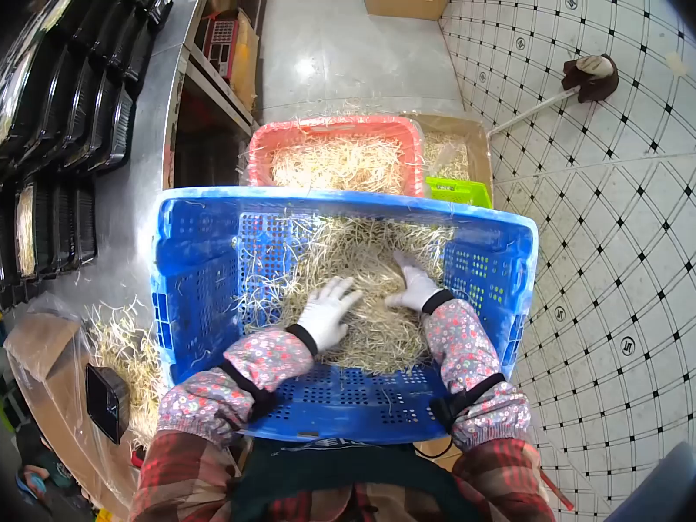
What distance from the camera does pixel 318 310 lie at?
0.446m

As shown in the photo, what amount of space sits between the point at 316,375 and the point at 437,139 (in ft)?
3.765

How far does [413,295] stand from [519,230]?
21.8cm

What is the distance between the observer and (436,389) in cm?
51.9

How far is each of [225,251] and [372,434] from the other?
0.486 metres

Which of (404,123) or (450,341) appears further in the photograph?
(404,123)

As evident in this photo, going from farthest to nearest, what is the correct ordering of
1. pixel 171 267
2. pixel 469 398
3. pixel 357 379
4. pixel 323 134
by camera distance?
pixel 323 134 > pixel 357 379 > pixel 171 267 > pixel 469 398

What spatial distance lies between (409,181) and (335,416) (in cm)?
55.4

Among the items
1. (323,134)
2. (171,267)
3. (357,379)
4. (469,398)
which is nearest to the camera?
(469,398)

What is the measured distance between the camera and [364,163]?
68.7 centimetres

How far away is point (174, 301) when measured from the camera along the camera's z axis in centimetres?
34.9

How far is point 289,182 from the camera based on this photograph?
707mm

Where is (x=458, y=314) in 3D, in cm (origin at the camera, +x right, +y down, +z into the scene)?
(17.1, 8.4, 38.5)

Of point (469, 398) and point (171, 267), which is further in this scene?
point (171, 267)

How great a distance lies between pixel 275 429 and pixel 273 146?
0.682 meters

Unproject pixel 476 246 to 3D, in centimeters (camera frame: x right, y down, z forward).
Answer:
(26.4, -2.9, 50.4)

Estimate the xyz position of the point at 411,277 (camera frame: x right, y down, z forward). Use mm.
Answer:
(118, 30, 487)

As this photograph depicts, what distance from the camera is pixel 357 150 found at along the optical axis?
26.71 inches

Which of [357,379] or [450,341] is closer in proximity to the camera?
[450,341]

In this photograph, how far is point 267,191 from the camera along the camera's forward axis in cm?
31.6

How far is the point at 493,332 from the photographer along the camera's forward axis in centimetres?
40.4

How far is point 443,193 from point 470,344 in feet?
2.840

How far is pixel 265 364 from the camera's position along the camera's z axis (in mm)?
330
